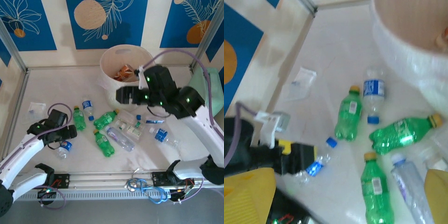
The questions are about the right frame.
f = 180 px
- fingers -> the bin @ (423, 79): lateral, vertical, depth? Measure in m.
- right: 0.081 m, up: 0.014 m, forward: 0.128 m
